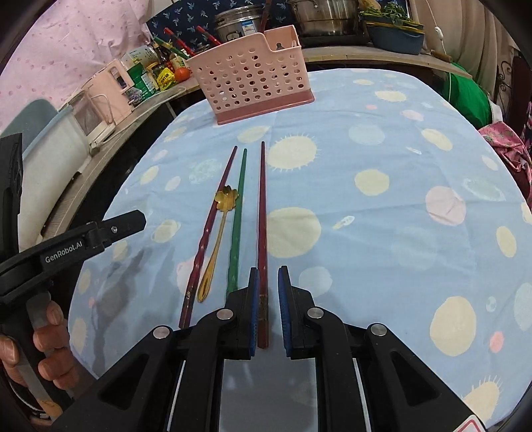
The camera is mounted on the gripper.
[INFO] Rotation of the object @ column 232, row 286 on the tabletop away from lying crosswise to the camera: 90°
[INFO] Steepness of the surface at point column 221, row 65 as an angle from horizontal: 89°
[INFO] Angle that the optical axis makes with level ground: 50°
